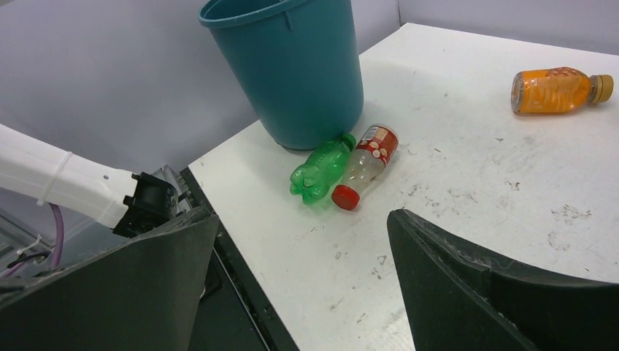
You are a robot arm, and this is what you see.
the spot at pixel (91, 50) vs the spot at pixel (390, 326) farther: The spot at pixel (91, 50)
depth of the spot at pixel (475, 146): 0.493 m
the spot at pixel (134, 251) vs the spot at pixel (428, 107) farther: The spot at pixel (428, 107)
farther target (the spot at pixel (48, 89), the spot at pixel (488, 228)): The spot at pixel (48, 89)
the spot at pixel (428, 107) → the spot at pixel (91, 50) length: 0.617 m
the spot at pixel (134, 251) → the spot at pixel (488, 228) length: 0.414 m
